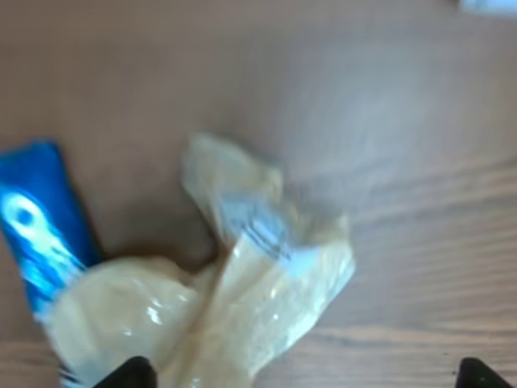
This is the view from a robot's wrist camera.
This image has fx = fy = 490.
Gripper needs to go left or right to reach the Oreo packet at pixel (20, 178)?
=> Left.
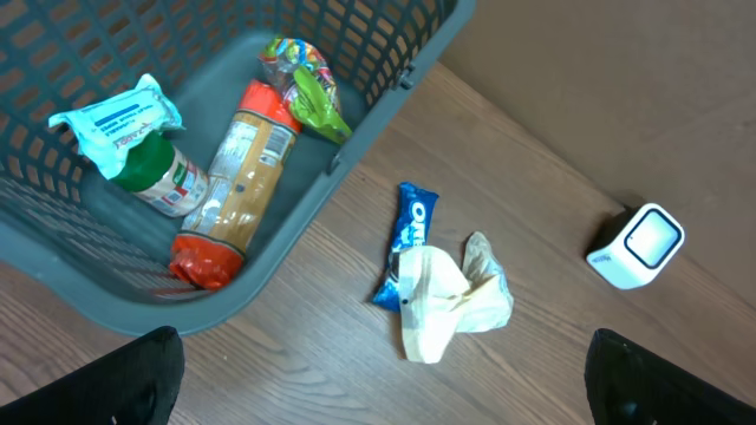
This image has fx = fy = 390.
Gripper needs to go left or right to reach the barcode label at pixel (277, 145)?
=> Left.
